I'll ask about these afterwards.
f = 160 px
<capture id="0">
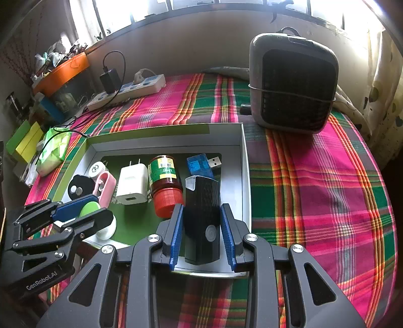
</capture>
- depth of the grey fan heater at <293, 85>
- It's 0.133 m away.
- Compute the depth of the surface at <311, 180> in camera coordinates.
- 0.143 m from the camera.
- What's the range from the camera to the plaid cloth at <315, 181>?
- About 0.142 m.
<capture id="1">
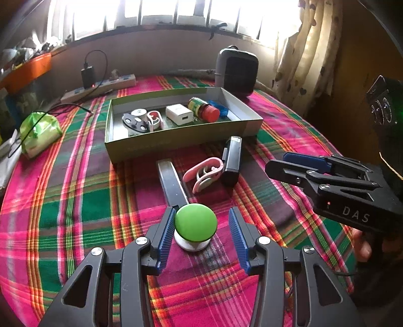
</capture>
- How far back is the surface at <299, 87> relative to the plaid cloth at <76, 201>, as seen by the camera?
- My estimate is 0.545 m.
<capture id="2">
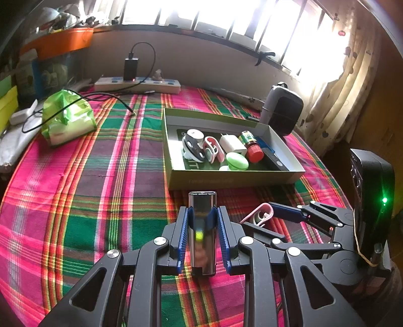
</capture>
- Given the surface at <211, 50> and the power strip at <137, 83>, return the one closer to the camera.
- It's the power strip at <137, 83>.
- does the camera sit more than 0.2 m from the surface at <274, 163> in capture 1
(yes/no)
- no
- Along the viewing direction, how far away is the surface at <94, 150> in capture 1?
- The surface at <94, 150> in capture 1 sits about 0.192 m away.
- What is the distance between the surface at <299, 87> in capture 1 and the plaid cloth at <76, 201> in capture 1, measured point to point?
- My estimate is 1.047 m.
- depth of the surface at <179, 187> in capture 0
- Roughly 0.139 m from the viewpoint.
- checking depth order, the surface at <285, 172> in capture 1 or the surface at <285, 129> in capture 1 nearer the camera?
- The closer one is the surface at <285, 172> in capture 1.
